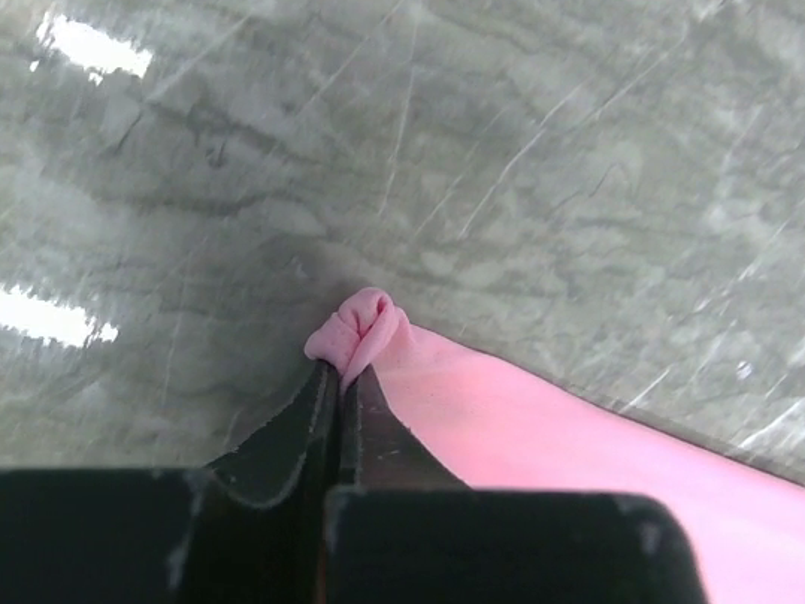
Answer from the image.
Input: how far are the fingertips from the pink cloth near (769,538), in cm? Leave out the unit.
Output: 19.3
